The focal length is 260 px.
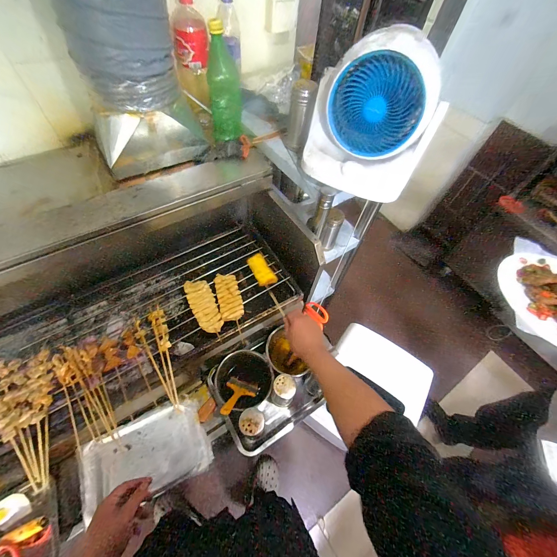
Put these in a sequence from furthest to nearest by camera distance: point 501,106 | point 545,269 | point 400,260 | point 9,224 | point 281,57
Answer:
point 400,260, point 501,106, point 281,57, point 545,269, point 9,224

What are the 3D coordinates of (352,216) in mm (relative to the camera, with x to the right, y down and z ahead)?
(262, -217, 916)

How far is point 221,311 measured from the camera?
2.278ft

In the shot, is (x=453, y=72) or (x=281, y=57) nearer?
(x=281, y=57)

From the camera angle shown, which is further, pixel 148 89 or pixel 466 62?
pixel 466 62

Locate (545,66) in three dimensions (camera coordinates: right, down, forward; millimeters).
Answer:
(1350, -1071, 1315)

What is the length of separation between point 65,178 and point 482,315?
2473mm

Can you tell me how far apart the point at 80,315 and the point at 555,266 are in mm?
1289

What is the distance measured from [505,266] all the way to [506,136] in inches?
56.73

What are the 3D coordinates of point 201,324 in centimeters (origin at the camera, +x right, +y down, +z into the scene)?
(-20.2, 11.9, 68.1)

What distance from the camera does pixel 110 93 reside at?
1.871ft

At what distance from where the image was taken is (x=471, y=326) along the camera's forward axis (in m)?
1.941

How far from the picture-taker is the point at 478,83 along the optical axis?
1547mm

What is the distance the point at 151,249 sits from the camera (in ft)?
2.699

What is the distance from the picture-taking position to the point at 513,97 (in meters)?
1.460

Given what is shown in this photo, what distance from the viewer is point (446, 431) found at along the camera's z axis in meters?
1.509

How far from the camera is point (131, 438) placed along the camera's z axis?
71.2cm

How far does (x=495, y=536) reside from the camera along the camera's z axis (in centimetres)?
95.9

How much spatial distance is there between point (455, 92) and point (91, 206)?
215.4cm

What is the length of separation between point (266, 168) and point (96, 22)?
421mm

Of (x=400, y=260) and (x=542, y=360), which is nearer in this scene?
(x=542, y=360)

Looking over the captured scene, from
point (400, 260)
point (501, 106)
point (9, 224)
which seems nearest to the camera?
point (9, 224)

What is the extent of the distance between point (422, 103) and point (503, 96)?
1.626 m
